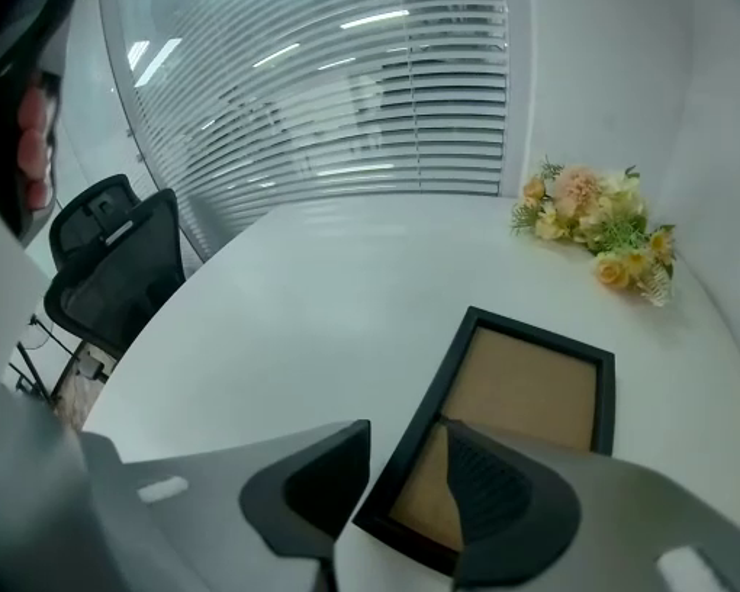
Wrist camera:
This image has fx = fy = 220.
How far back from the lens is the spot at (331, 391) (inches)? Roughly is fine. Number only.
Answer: 6
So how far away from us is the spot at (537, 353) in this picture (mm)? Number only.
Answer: 122
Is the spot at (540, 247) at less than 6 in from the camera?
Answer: No.
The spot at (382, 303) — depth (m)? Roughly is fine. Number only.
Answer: 0.19
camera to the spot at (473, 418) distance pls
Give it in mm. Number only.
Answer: 107
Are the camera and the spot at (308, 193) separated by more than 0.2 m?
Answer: Yes.
